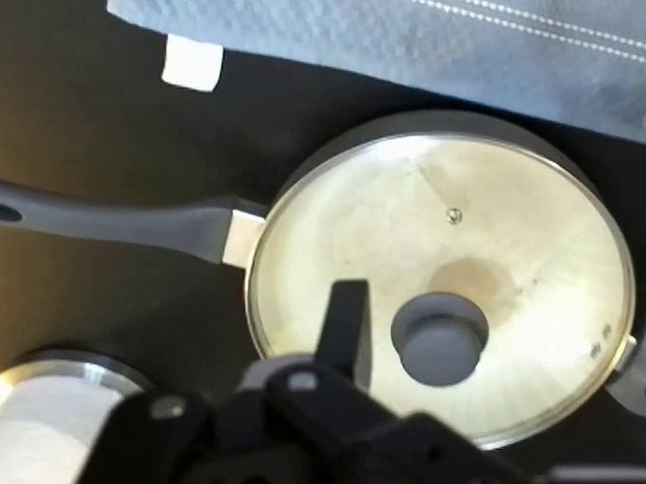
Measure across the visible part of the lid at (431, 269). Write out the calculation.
True size ≈ 26.3 cm
Endpoints: (273, 207), (623, 344)
Size in the image = √((623 − 273)² + (344 − 207)²) = 376 px
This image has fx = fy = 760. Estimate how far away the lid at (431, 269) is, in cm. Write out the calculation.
Depth = focal length × true size / size in the image = 760 × 26.3 / 376 = 53.2 cm
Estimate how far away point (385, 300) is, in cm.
57.7
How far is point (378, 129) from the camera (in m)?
0.50
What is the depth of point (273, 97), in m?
0.54
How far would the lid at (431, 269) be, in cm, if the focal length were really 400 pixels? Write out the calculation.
Depth = focal length × true size / size in the image = 400 × 26.3 / 376 = 28.0 cm
